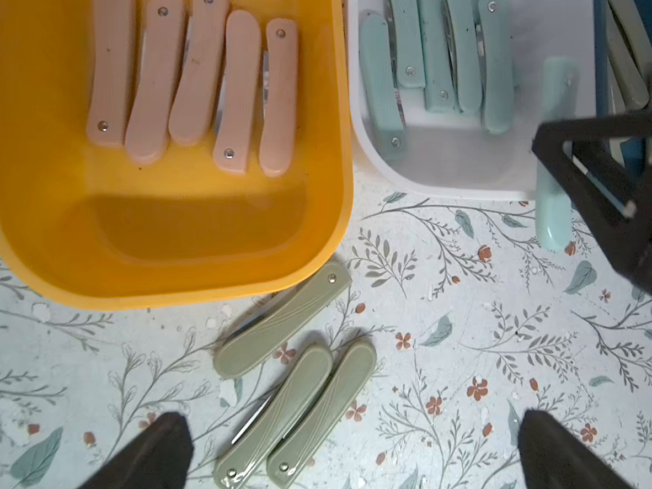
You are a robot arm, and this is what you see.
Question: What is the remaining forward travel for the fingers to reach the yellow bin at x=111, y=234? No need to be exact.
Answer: 14 cm

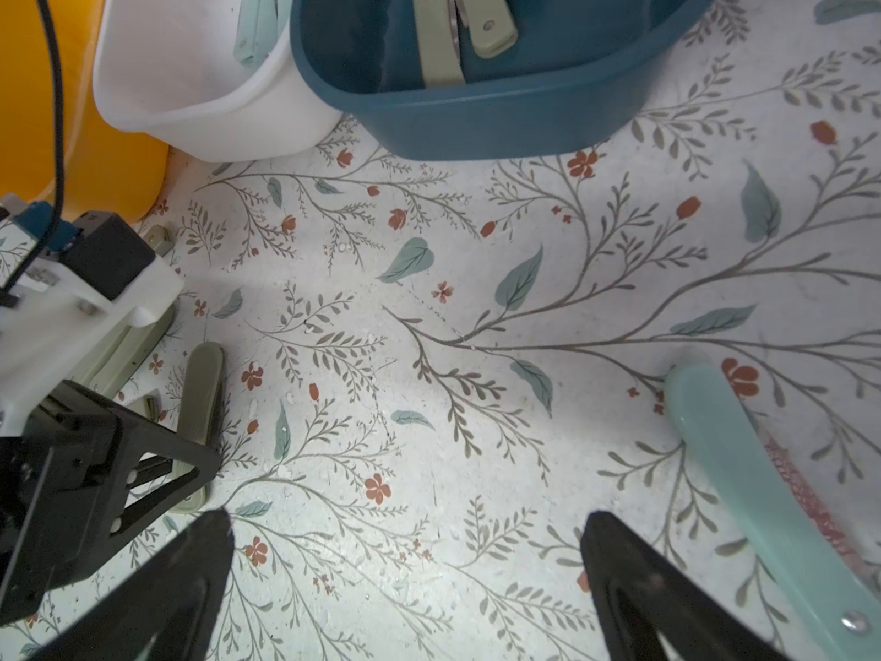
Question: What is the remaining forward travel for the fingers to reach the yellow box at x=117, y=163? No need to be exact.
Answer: 21 cm

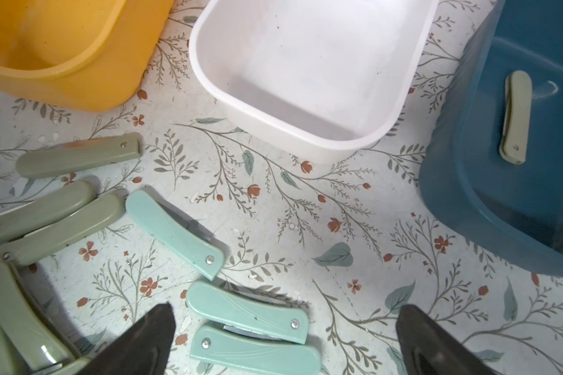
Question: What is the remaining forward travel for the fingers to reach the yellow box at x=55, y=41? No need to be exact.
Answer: 21 cm

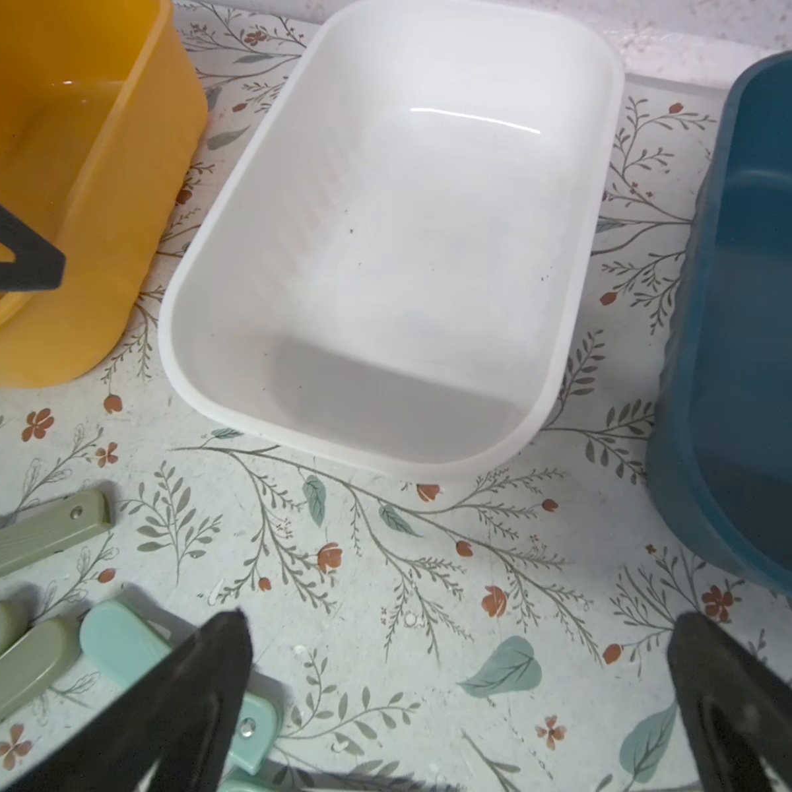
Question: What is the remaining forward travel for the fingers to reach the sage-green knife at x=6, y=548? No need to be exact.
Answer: 9 cm

